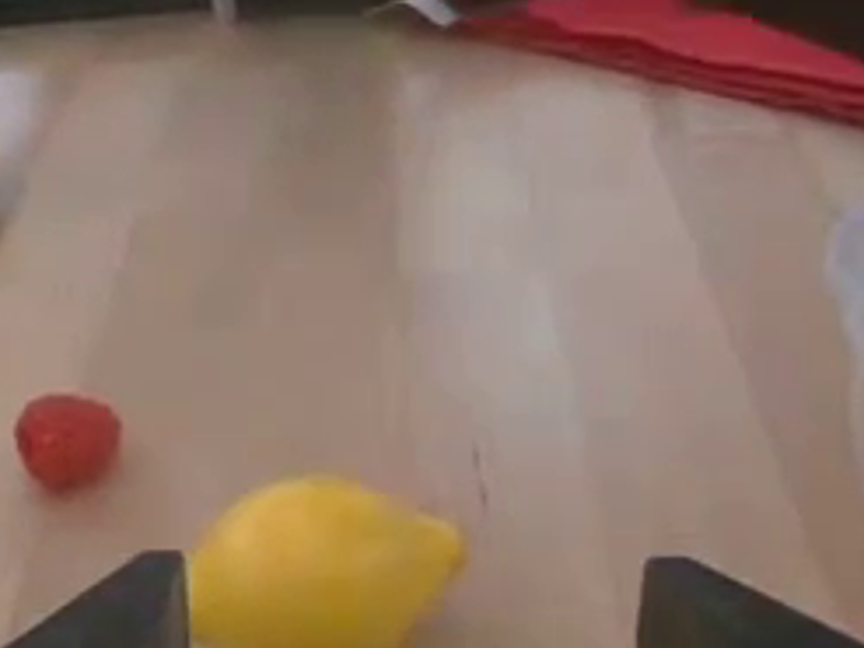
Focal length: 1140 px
Q1. Which is smaller in real life, the small red berry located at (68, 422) or the yellow toy lemon?
A1. the small red berry

Q2. For the small red berry to end up at the yellow toy lemon, does it shift right or left?
A2. right

Q3. For moving the yellow toy lemon to the small red berry, state the direction in the image: up or down.
A3. up

